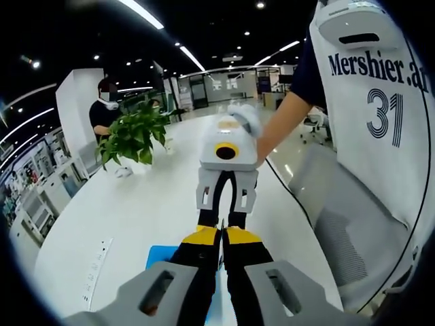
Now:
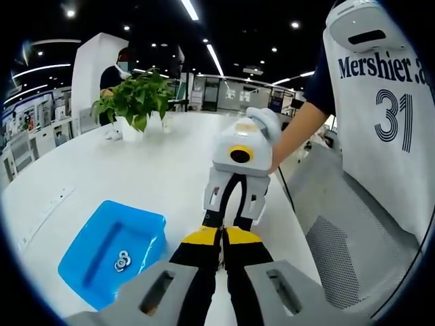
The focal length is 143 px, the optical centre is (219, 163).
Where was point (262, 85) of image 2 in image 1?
[245, 69]
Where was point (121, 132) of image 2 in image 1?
[129, 167]
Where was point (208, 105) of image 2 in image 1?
[199, 103]
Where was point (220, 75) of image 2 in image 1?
[202, 71]
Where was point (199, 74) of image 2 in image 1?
[181, 76]
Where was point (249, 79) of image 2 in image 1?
[230, 66]
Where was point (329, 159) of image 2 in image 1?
[323, 154]
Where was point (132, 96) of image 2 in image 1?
[130, 137]
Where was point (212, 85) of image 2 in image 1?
[197, 82]
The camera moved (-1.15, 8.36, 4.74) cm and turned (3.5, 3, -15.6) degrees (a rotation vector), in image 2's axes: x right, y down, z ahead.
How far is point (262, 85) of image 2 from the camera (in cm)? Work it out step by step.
Match in image 1: (245, 69)
Lens distortion: too large to triangulate
Depth by eye: about 507.8 cm
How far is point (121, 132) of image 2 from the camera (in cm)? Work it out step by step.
Match in image 1: (129, 167)
Lens distortion: too large to triangulate
Depth by eye: about 58.1 cm
